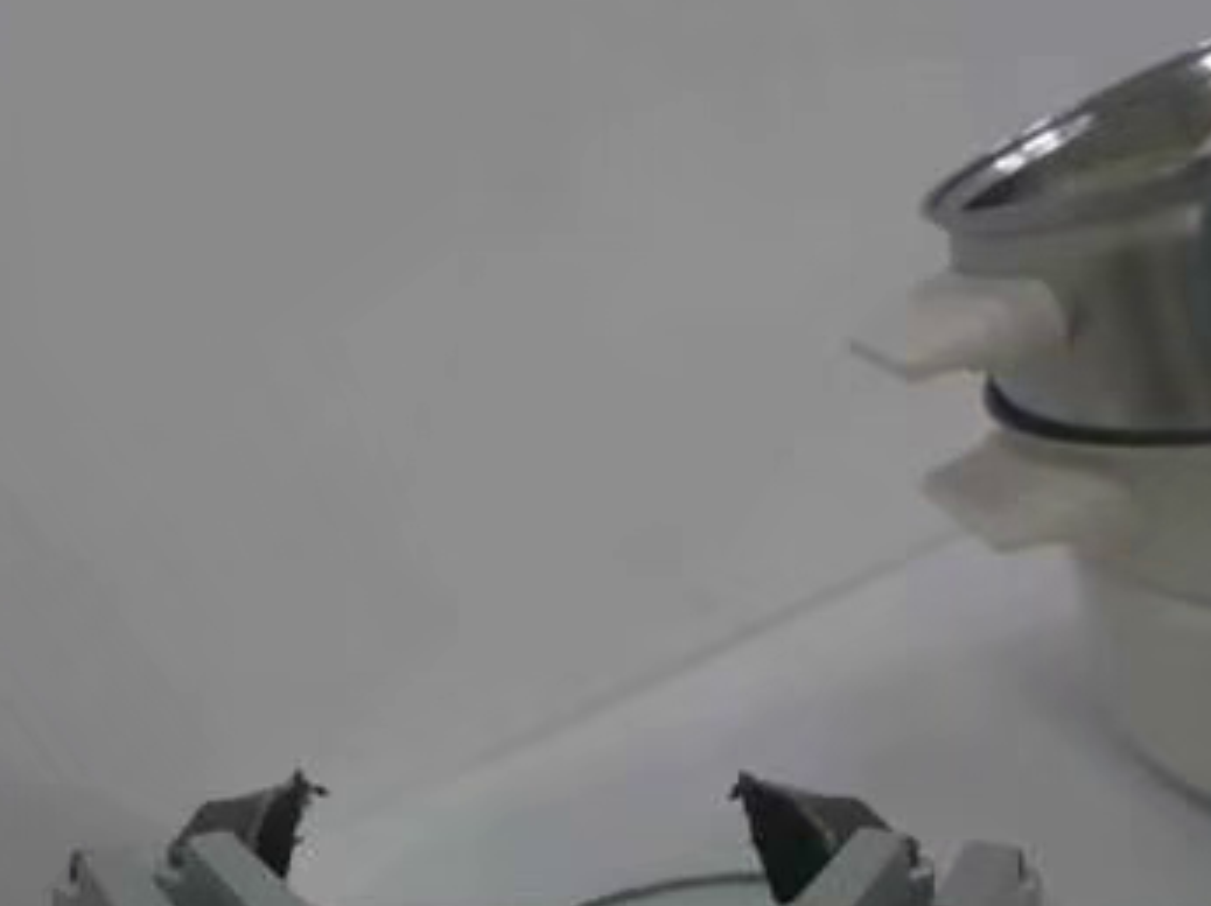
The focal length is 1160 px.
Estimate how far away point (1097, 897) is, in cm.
37.8
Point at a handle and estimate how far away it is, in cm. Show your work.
Location: (974, 323)
Edge pixels: (854, 337), (1062, 309)
Span in the image = sqrt((1062 - 854)**2 + (337 - 309)**2) = 210 px
Physical span ~ 6.5 cm
Distance = focal length * physical span / span in the image = 1160 * 6.5 / 210 = 35.9 cm
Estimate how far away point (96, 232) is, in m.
0.601
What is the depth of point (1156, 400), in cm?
30.3
